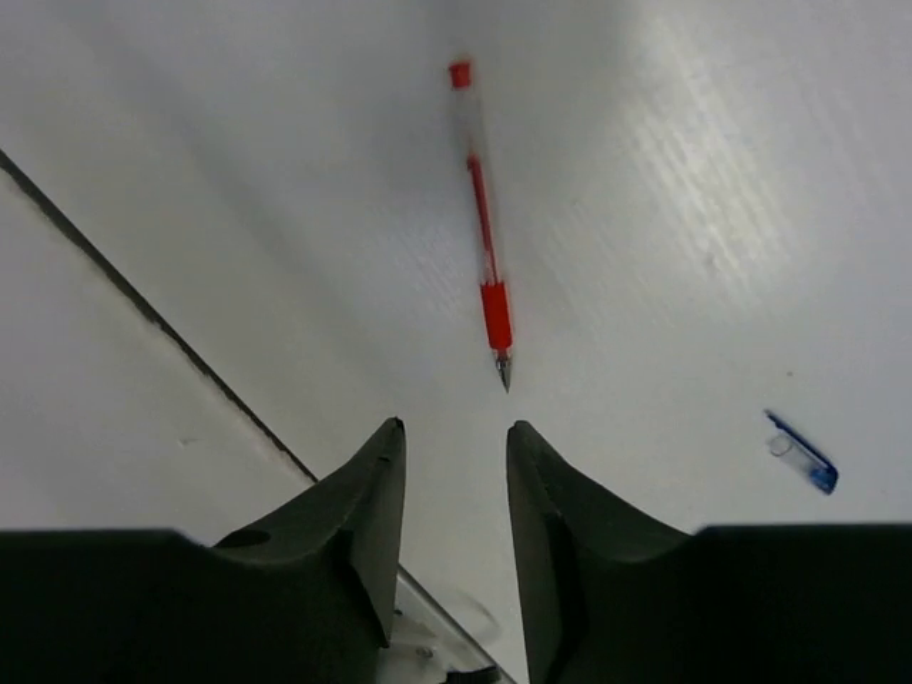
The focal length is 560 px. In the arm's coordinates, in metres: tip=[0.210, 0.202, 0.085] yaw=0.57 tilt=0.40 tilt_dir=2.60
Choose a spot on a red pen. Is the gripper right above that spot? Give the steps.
Red pen: pixel (495, 305)
Where the gripper would land: (501, 287)
Error right in the picture ≈ -0.002 m
Error up in the picture ≈ -0.008 m
Picture right, in the arm's axes = (cos(yaw), sin(yaw)) = (cos(0.57), sin(0.57)) = (0.842, 0.540)
Picture up, in the arm's axes = (-sin(yaw), cos(yaw)) = (-0.540, 0.842)
Move = error right × picture right + error up × picture up = -0.002 × (0.842, 0.540) + (-0.008) × (-0.540, 0.842) = (0.003, -0.008) m
New position = tip + move = (0.210, 0.202) + (0.003, -0.008) = (0.213, 0.194) m
Distance to move = √(0.003² + (-0.008)²) = 0.009 m
Lined up (within 0.02 m)? 0.009 < 0.02, so yes
